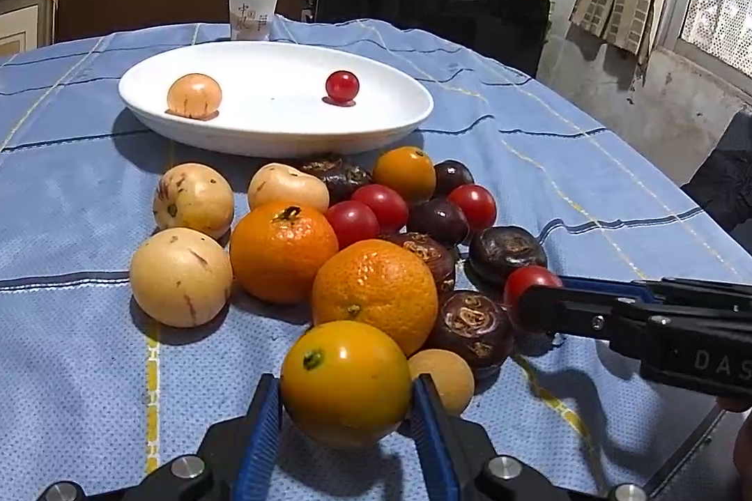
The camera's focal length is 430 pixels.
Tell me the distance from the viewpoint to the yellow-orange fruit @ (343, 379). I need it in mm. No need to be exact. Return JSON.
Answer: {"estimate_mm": 104}
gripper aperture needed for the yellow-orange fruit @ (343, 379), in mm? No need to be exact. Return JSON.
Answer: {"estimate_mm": 35}
